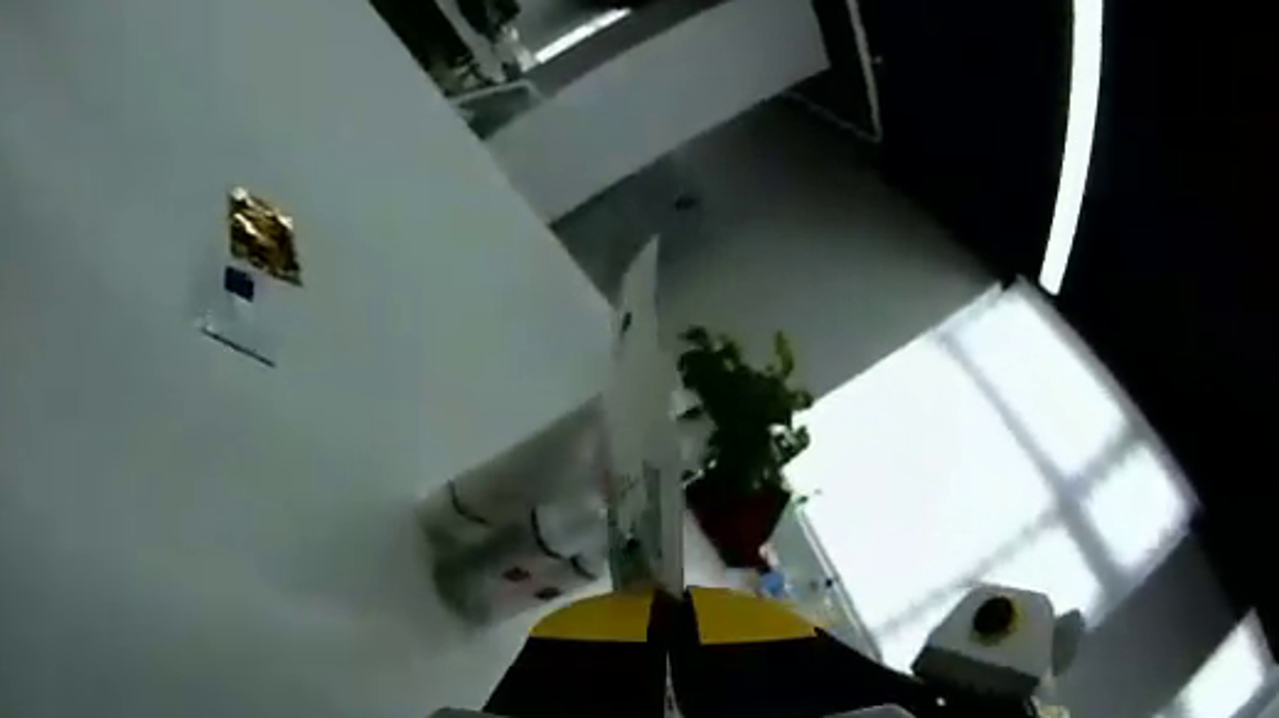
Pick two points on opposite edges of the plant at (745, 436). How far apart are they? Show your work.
Physical size ~ 27.2 cm
Edge pixels: (745, 362), (745, 493)
Size in the image = 493 - 362 = 131 px
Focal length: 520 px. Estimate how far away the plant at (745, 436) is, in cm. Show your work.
Depth = focal length * physical size / size in the image = 520 * 27.2 / 131 = 108.0 cm
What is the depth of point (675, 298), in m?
3.228
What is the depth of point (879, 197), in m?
3.043
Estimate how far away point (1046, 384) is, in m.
2.119
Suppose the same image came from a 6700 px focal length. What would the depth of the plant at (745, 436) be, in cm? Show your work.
Depth = focal length * physical size / size in the image = 6700 * 27.2 / 131 = 1391.1 cm
